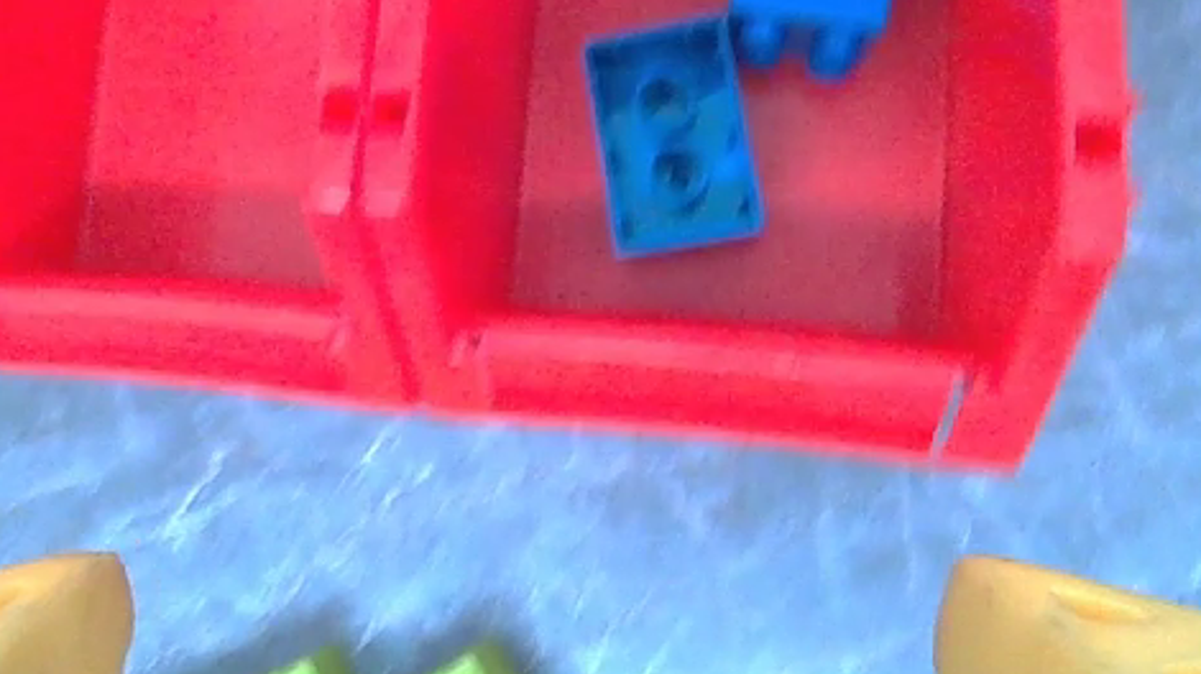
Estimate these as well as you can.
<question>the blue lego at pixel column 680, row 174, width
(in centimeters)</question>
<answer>Looks like 3 cm.</answer>
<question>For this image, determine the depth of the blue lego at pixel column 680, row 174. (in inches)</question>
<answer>It's roughly 9 in from the lens.</answer>
